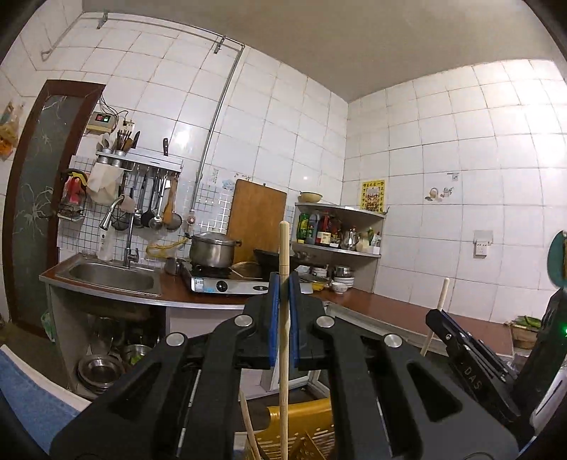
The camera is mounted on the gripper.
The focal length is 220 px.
I'm checking: point 125,119 further than 450 mm from the camera?
a: No
b: Yes
b
I'm checking: the steel pot at 211,249 further than 2000 mm from the camera?
a: Yes
b: No
b
I'm checking: the pale wooden stick at 284,248 further than 190 mm from the camera?
a: No
b: Yes
a
I'm checking: point 294,200 further than 900 mm from the camera?
a: No
b: Yes
b
I'm checking: point 445,127 further than 500 mm from the camera?
a: Yes
b: No
a
I'm checking: point 455,268 further than 3000 mm from the camera?
a: Yes
b: No
b
